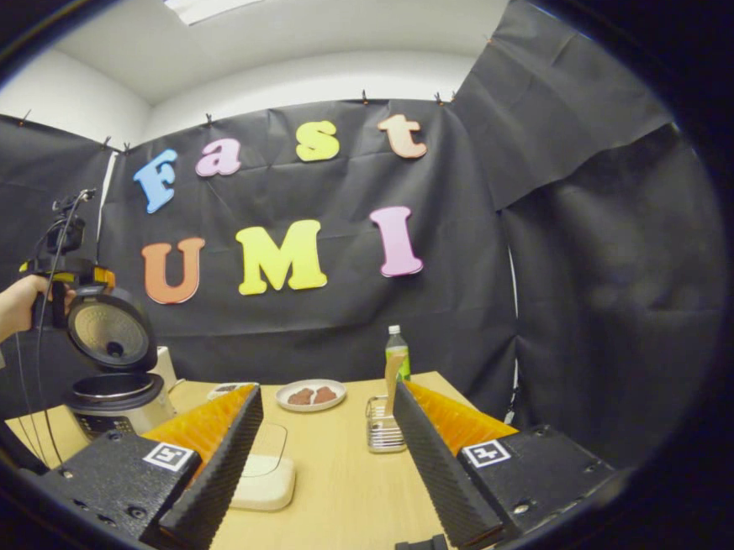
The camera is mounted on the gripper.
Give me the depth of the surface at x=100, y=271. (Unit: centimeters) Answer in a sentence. Relative to the camera, the surface at x=100, y=271 sits at a depth of 28.6 centimeters.
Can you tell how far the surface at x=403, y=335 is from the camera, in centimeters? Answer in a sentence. From where the picture was taken, the surface at x=403, y=335 is about 101.2 centimeters away.
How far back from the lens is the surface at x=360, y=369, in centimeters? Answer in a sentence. The estimated depth of the surface at x=360, y=369 from the camera is 99.7 centimeters.
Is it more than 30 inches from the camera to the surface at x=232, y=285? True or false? true
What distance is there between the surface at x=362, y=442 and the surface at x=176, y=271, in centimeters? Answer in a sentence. distance from the surface at x=362, y=442 to the surface at x=176, y=271 is roughly 101.9 centimeters
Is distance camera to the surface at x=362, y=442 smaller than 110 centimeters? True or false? true
